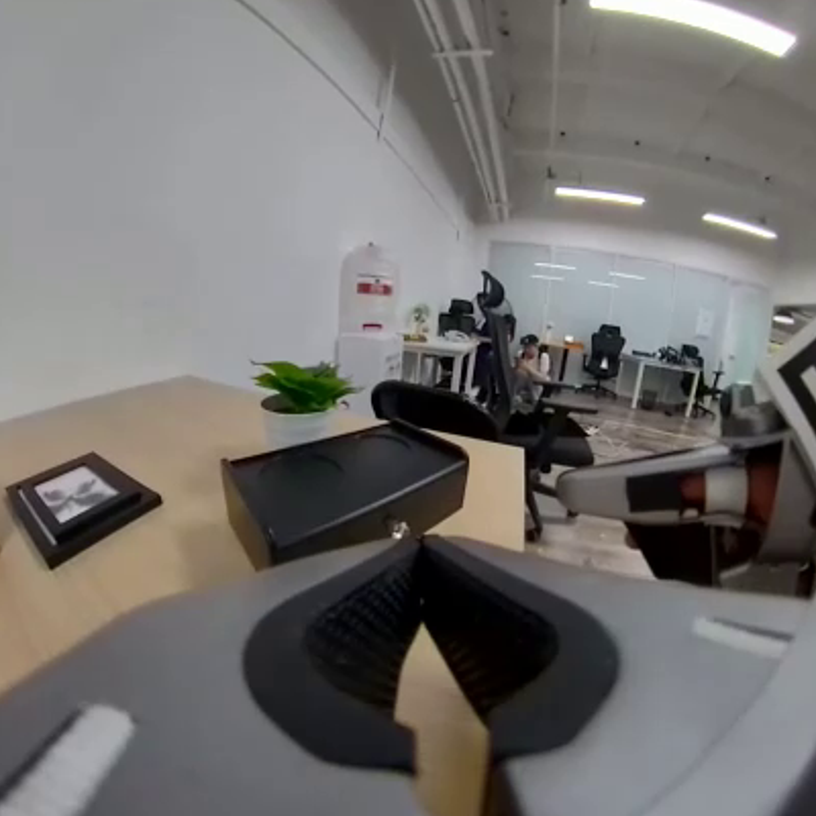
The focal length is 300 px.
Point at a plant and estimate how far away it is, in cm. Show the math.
Position in the image: (315, 388)
Opposite edges: (260, 387), (351, 387)
Apparent span = 351 - 260 = 91 px
Physical span ~ 12.5 cm
Distance = focal length * physical span / apparent span = 300 * 12.5 / 91 = 41.2 cm
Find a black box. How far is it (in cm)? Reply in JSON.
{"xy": [302, 500], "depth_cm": 25.3}
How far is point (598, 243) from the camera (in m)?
3.993
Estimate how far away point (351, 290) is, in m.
1.599
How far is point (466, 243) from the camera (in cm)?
416.6
